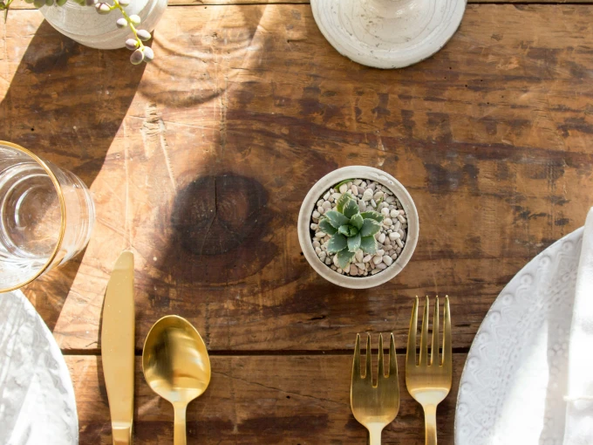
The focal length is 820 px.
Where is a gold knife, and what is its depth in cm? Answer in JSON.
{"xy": [119, 348], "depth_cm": 50.8}
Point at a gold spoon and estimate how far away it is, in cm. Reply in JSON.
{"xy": [176, 366], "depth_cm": 50.5}
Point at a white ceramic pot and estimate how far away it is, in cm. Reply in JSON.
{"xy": [327, 187], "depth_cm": 49.1}
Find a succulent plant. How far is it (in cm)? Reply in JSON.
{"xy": [350, 229], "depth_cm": 44.8}
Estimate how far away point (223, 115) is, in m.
0.525
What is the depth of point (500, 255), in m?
0.519
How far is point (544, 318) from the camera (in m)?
0.504
